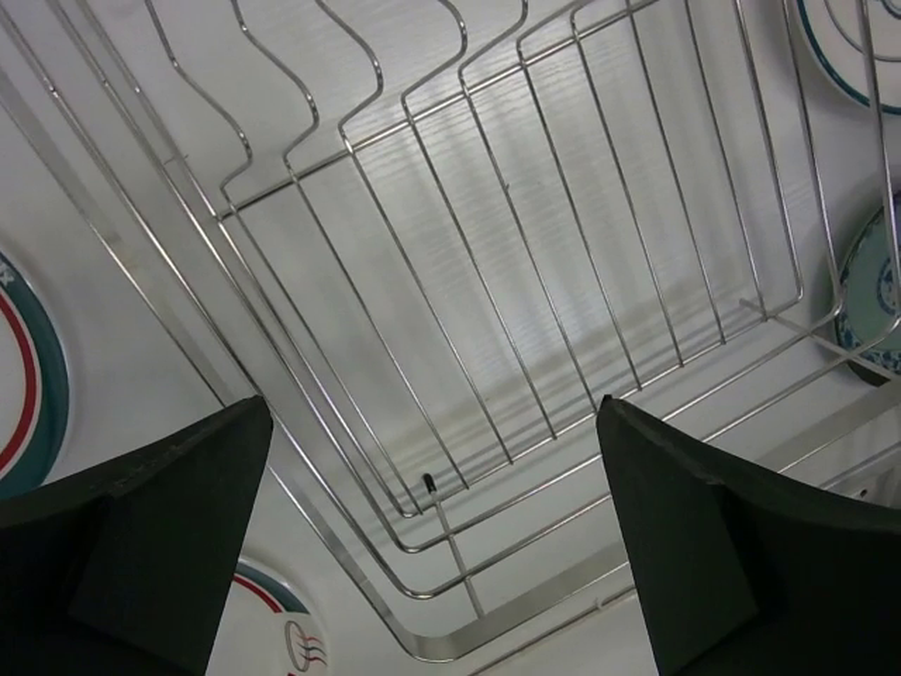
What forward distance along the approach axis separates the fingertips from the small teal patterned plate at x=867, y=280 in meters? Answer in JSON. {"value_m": 0.185}
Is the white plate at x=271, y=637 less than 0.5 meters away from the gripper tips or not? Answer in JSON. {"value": true}
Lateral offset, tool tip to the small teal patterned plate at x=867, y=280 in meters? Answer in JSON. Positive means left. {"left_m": -0.288}
